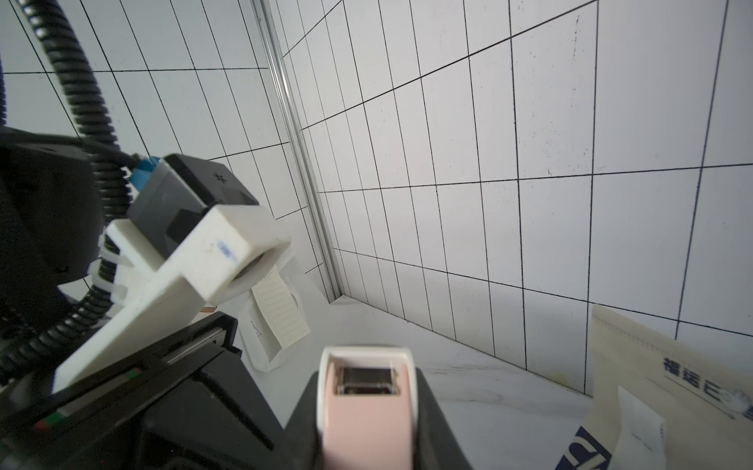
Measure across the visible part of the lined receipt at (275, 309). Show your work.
Real size ~ 5.9 cm
Edge pixels: (262, 316), (293, 300)
Apparent size = sqrt((293 - 262)**2 + (316 - 300)**2) = 35 px
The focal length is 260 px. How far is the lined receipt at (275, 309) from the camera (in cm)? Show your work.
Distance from the camera = focal length * real size / apparent size = 260 * 5.9 / 35 = 43.8 cm
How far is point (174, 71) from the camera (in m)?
0.527
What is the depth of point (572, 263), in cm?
34.5
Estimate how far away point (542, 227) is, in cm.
35.5
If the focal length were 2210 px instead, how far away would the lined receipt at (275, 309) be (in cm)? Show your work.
Distance from the camera = focal length * real size / apparent size = 2210 * 5.9 / 35 = 372.5 cm
